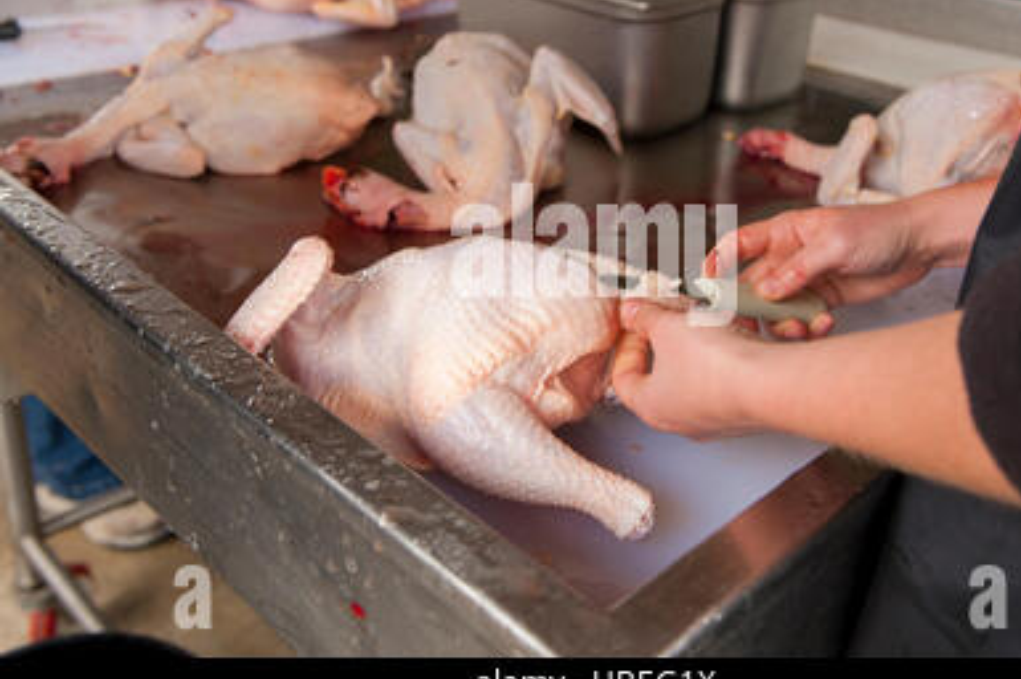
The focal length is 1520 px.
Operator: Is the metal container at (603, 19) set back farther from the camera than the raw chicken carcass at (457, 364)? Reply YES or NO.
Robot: YES
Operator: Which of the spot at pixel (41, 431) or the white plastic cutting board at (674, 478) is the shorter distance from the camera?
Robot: the white plastic cutting board at (674, 478)
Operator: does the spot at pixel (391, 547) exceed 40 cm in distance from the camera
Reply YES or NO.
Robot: YES
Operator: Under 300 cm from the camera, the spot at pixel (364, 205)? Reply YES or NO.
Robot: YES
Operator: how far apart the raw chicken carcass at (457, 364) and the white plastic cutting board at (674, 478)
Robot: 18.7 cm
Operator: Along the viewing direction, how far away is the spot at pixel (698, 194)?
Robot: 157.4 cm
